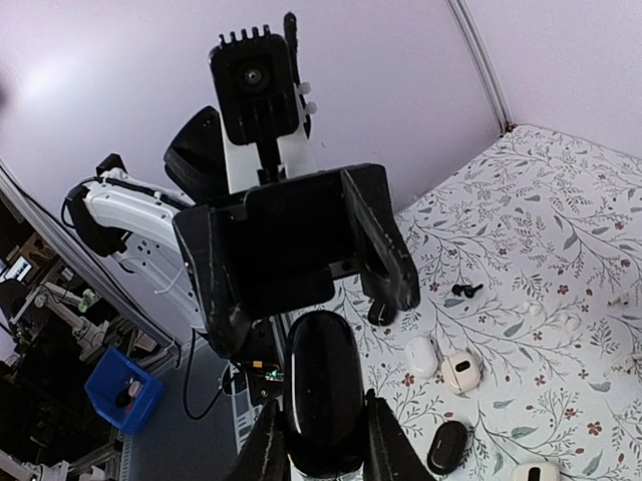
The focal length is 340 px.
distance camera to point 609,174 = 0.453 m
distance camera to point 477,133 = 0.777 m
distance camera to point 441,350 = 0.439 m
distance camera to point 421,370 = 0.415 m
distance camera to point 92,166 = 0.583 m
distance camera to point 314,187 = 0.168 m
